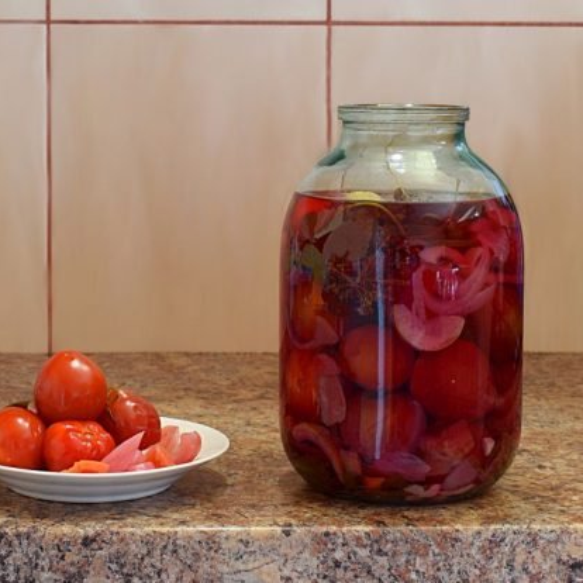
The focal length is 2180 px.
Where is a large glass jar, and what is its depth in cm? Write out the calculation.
Pixel: (402, 311)
Opposite edges: (399, 500), (402, 106)
Size in pixels = √((402 - 399)² + (500 - 106)²) = 394 px
Real size ≈ 24.1 cm
Depth = focal length × real size / size in pixels = 2180 × 24.1 / 394 = 133.3 cm
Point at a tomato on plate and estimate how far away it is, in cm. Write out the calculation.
Pixel: (69, 387)
Opposite edges: (34, 402), (102, 375)
Size in pixels = √((102 - 34)² + (402 - 375)²) = 73 px
Real size ≈ 4.6 cm
Depth = focal length × real size / size in pixels = 2180 × 4.6 / 73 = 137.4 cm
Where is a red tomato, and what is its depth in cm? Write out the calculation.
Pixel: (454, 382)
Opposite edges: (414, 371), (494, 395)
Size in pixels = √((494 - 414)² + (395 - 371)²) = 84 px
Real size ≈ 5.1 cm
Depth = focal length × real size / size in pixels = 2180 × 5.1 / 84 = 132.4 cm
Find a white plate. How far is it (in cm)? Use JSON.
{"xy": [100, 482], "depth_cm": 133.3}
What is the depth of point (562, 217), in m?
1.985
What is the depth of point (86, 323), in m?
1.983
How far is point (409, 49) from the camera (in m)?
1.949
